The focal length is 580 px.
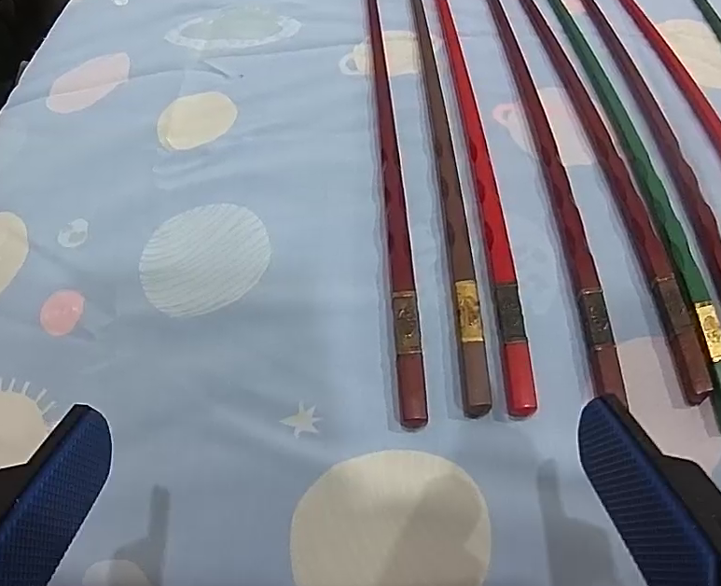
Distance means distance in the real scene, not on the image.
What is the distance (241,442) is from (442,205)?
99 millimetres

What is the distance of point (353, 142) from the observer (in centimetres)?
20.9

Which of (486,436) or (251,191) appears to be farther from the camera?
(251,191)

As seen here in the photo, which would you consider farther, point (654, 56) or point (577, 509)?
point (654, 56)

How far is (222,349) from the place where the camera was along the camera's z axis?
17.4 cm

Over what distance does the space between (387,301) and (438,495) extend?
0.060 meters

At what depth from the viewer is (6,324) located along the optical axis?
189mm

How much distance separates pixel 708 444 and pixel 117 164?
23.8 cm

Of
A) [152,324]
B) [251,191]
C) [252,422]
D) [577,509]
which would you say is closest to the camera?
[577,509]

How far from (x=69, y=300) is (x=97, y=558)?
0.094 meters

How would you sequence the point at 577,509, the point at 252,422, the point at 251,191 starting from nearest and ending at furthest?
the point at 577,509
the point at 252,422
the point at 251,191

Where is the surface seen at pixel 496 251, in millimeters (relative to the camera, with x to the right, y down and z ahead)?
(43, -13, 176)

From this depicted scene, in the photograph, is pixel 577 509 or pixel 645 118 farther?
pixel 645 118

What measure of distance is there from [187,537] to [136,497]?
0.067 ft

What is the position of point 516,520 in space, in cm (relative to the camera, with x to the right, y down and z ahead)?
(4.1, 6.0, 13.9)

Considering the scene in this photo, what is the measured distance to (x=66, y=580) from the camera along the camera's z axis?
0.141 metres

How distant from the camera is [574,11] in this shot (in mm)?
233

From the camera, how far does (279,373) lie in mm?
168

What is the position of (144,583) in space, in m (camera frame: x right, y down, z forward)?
(-0.060, 0.084, 0.140)

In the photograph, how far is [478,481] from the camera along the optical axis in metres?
0.145

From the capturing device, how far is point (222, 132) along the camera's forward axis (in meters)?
0.221

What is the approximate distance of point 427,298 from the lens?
0.173 m

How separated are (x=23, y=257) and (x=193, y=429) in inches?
4.34
